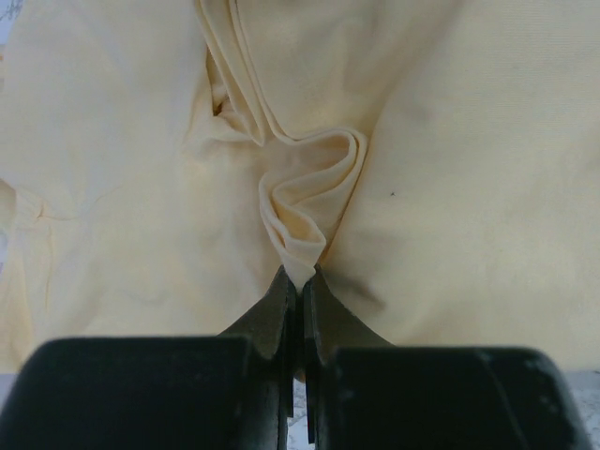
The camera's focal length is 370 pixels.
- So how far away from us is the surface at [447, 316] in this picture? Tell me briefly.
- I'd estimate 14.8 cm.
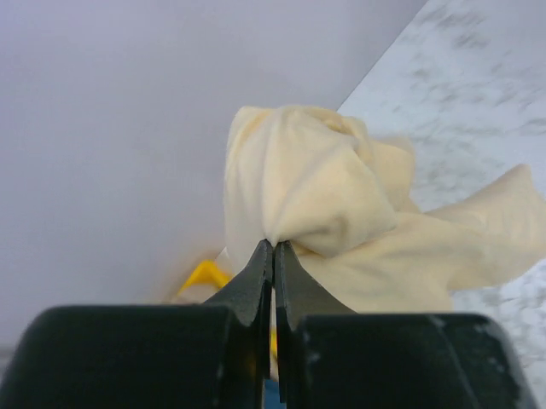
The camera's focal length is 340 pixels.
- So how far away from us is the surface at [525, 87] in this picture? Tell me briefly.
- I'd estimate 46.1 cm.
